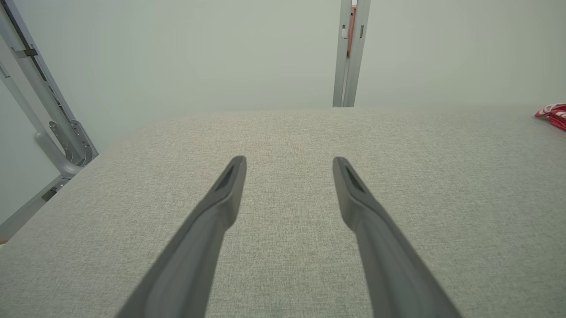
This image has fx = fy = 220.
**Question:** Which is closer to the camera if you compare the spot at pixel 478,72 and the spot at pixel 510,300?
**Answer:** the spot at pixel 510,300

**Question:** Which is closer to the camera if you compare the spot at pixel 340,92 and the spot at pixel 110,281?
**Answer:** the spot at pixel 110,281

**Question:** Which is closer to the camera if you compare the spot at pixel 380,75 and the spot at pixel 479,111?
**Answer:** the spot at pixel 479,111

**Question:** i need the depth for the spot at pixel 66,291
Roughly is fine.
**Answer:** around 18 cm

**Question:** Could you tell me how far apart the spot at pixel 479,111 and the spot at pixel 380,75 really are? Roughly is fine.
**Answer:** around 34 cm

